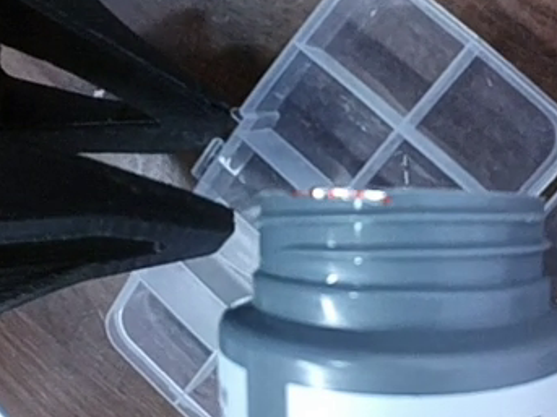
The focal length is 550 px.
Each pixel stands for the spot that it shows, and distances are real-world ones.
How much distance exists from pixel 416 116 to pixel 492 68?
0.072ft

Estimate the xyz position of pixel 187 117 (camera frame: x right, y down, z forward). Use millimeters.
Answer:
(-22, -21, 129)

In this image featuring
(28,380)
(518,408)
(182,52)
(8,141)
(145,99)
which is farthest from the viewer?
(28,380)

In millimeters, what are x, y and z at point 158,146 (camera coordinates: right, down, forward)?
(-31, -16, 141)

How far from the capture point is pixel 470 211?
2.22 inches

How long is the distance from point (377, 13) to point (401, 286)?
93 mm

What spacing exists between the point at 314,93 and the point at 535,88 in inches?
2.18

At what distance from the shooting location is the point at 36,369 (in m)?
0.20

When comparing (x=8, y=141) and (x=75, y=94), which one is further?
(x=75, y=94)

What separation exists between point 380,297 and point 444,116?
0.08 meters

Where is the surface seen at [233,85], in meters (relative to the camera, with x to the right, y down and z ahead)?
(-0.013, -0.034, 0.149)

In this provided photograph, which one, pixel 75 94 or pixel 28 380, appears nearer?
pixel 75 94

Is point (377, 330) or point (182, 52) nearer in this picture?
point (377, 330)

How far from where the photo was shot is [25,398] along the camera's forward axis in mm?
212

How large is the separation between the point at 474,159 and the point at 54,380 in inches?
6.90

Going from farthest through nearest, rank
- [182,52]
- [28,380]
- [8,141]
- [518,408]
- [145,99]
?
[28,380] > [182,52] > [145,99] > [8,141] > [518,408]

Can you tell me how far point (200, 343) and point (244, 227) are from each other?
0.133ft

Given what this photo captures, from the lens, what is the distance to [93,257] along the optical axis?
0.12 m

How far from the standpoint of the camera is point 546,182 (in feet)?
0.40

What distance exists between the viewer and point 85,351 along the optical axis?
0.19 m

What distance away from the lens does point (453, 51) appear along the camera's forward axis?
0.12 metres

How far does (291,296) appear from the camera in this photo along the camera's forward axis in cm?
6.2

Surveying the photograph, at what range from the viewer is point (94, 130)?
5.22 inches
